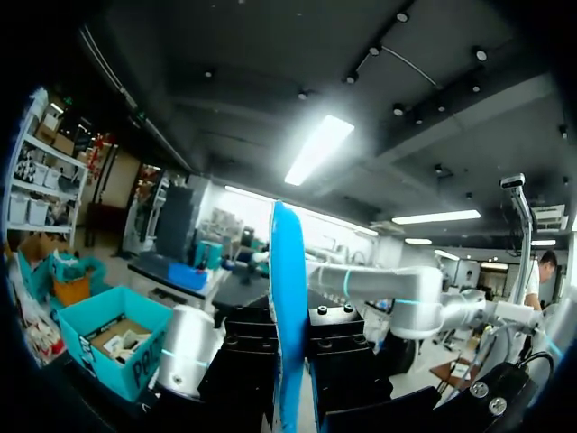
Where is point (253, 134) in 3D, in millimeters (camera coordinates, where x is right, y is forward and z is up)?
(-970, 3870, 1988)

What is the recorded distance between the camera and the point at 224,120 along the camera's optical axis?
11.227 feet

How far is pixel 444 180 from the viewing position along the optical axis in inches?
126.54

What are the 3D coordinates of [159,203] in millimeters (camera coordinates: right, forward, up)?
(-2967, 3302, 433)

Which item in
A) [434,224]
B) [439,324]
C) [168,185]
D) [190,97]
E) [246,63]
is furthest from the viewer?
[434,224]

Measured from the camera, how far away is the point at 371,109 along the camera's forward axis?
2.18 meters

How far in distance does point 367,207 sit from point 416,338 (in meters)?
6.58

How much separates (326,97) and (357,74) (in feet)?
2.42

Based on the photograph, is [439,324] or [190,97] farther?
[190,97]

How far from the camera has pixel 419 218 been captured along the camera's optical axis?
143.47 inches

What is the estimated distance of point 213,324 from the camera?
331 millimetres

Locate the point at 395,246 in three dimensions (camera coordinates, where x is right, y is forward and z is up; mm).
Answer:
(3656, 6407, -863)

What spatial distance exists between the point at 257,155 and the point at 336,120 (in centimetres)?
380.0

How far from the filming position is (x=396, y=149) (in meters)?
2.42

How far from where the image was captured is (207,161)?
5.65m

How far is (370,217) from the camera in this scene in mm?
6407

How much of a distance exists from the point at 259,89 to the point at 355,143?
1801 millimetres

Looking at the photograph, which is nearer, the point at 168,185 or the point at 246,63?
the point at 246,63

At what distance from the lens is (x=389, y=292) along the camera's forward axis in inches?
16.79

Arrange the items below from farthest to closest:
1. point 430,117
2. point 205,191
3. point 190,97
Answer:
point 205,191
point 190,97
point 430,117

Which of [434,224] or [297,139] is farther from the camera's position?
[434,224]

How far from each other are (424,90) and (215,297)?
2971mm

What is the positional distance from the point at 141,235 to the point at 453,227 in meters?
8.14
